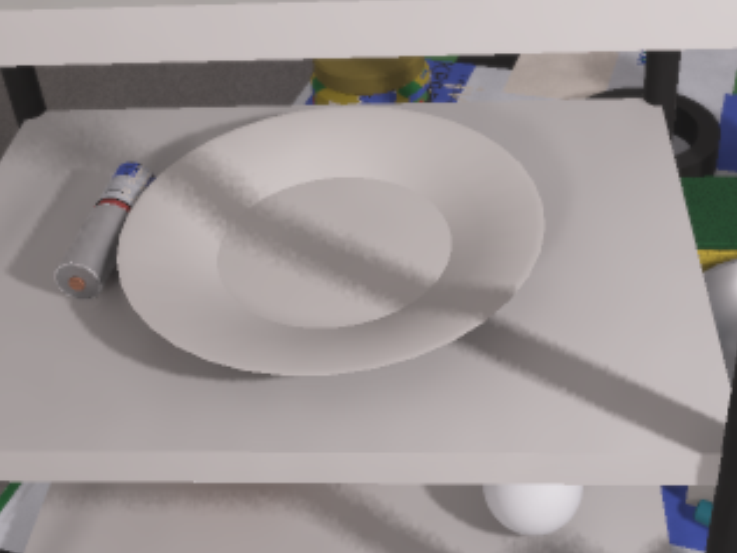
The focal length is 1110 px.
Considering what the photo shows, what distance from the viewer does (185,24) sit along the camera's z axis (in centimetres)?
26.1

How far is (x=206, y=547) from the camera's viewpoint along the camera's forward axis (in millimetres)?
530

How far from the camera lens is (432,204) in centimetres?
44.5

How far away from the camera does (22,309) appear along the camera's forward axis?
42.3 cm

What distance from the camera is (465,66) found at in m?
0.87

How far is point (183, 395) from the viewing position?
38.3cm

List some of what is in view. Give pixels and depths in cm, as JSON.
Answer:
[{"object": "battery", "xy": [101, 234], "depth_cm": 42.6}]
